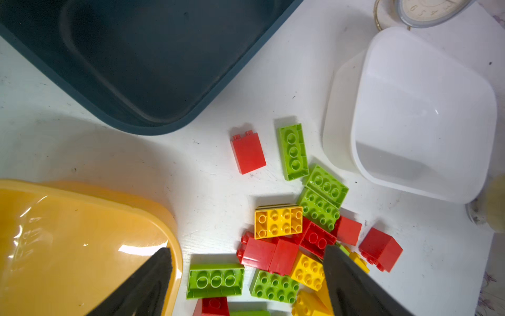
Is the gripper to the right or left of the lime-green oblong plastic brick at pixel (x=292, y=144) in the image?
left
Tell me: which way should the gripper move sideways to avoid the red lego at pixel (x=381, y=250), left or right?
left
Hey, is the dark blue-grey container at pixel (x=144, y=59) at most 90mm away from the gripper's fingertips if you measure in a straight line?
nope
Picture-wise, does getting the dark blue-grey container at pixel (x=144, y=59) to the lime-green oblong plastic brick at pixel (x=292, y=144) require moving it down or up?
down
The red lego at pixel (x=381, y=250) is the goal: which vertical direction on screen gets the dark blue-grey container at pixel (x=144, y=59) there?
down
